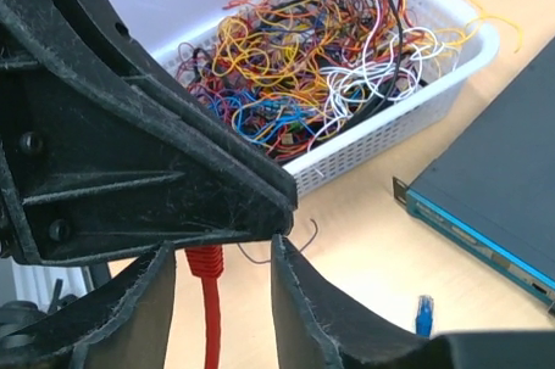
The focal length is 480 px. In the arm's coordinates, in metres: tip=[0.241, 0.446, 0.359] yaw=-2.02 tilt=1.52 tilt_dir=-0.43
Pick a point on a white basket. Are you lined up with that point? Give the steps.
White basket: pixel (438, 10)
Where the gripper would land if lowered straight down: (222, 250)
Offset right in the image ≈ 0.154 m
Offset up in the image ≈ 0.355 m
Image right, in the arm's axes = (cos(yaw), sin(yaw)) = (cos(-2.02), sin(-2.02)) = (-0.434, -0.901)
Image up, in the arm's axes = (-sin(yaw), cos(yaw)) = (0.901, -0.434)
Move = offset right × image right + offset up × image up = 0.154 × (-0.434, -0.901) + 0.355 × (0.901, -0.434) = (0.253, -0.293) m
New position = tip + move = (0.241, 0.446) + (0.253, -0.293) = (0.494, 0.153) m
Length of the move = √(0.253² + (-0.293)²) = 0.387 m
Lined up (within 0.02 m)? 0.387 ≥ 0.02, so no
